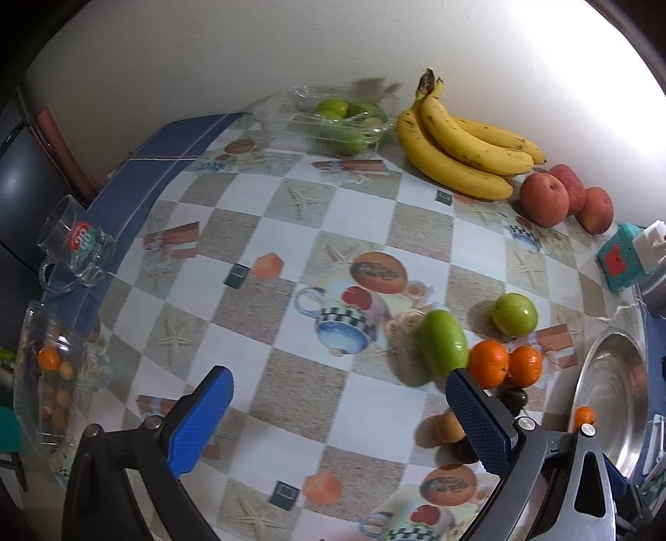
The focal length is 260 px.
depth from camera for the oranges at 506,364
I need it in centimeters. 16.2 cm.
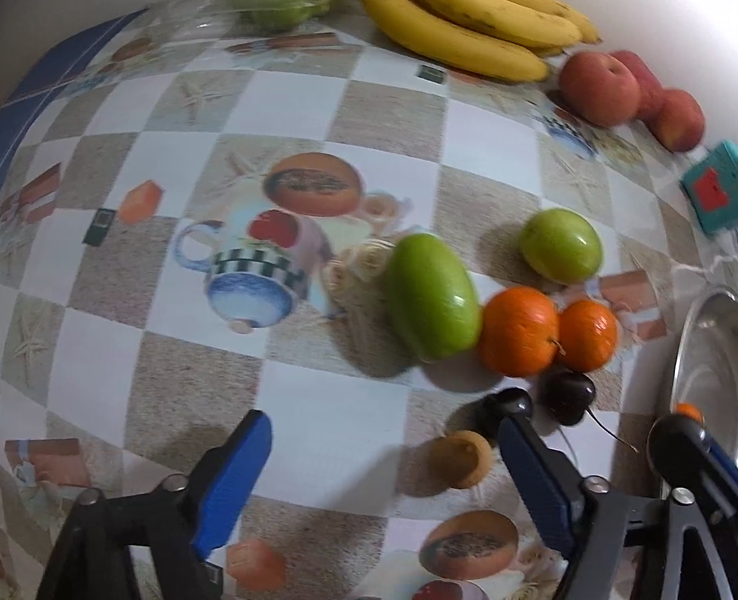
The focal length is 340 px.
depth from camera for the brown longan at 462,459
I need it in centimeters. 11.8 cm.
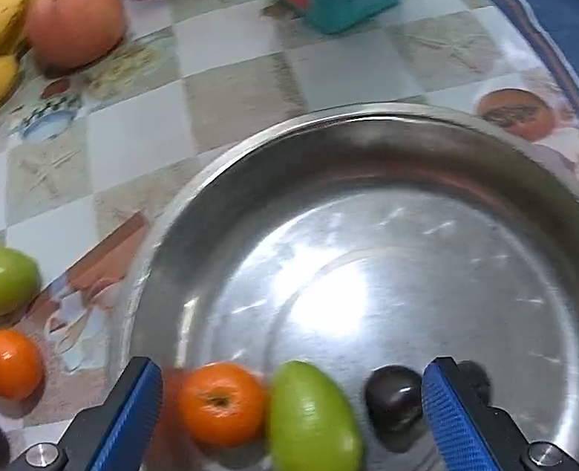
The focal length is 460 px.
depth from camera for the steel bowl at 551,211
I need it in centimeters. 18.8 cm.
